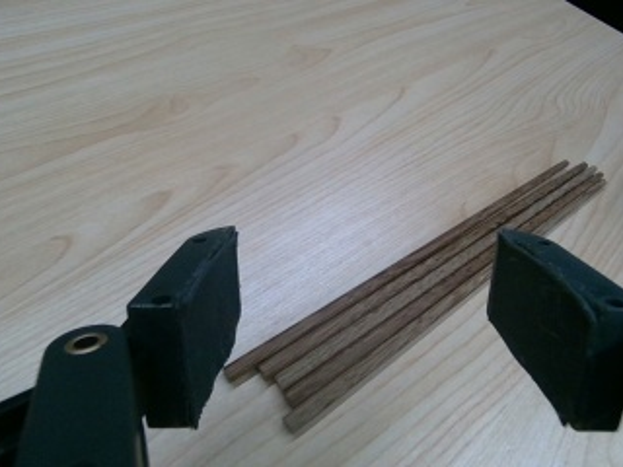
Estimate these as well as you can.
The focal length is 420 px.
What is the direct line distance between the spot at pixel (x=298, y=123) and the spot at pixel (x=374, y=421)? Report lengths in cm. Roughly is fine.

18 centimetres

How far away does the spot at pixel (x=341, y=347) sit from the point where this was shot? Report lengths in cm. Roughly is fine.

18 centimetres

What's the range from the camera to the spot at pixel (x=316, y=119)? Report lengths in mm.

268 millimetres

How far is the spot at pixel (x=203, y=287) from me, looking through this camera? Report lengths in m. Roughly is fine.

0.08 metres

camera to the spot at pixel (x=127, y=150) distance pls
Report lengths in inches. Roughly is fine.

9 inches

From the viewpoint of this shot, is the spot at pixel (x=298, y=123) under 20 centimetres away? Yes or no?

No

